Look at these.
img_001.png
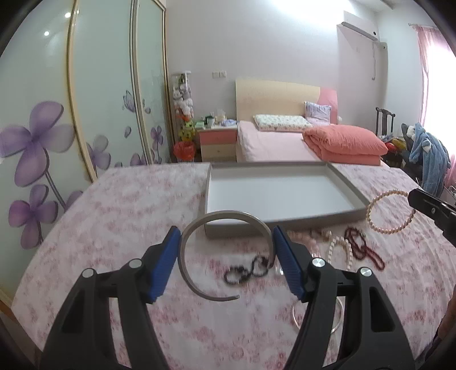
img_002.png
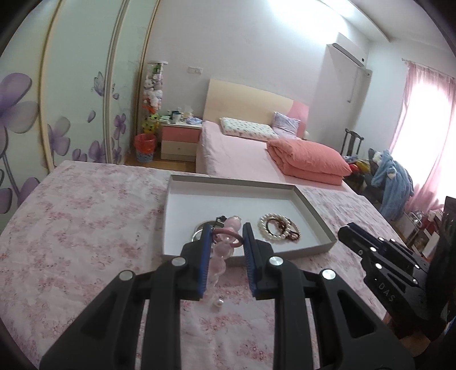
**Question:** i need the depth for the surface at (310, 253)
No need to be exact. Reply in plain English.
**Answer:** The surface at (310, 253) sits 11in from the camera.

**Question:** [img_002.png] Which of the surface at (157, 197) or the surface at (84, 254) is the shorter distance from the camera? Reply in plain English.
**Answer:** Between the surface at (157, 197) and the surface at (84, 254), the one that comes first in depth is the surface at (84, 254).

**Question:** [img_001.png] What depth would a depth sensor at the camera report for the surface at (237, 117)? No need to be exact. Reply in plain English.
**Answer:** The camera is separated from the surface at (237, 117) by 84in.

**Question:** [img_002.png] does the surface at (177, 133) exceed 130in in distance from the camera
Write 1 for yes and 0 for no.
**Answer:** 0

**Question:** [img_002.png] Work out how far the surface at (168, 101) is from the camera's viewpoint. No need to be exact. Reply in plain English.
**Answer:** The distance from the camera to the surface at (168, 101) is 76in.

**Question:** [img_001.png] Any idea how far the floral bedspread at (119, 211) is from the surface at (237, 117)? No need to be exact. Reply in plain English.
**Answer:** The vector from the floral bedspread at (119, 211) to the surface at (237, 117) has a length of 81in.

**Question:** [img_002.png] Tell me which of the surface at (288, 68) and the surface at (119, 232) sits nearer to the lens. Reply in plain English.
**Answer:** Of the surface at (288, 68) and the surface at (119, 232), nearest the camera position is the surface at (119, 232).

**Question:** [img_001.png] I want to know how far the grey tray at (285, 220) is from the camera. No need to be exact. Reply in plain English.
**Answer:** From the lens, the grey tray at (285, 220) is about 10in away.

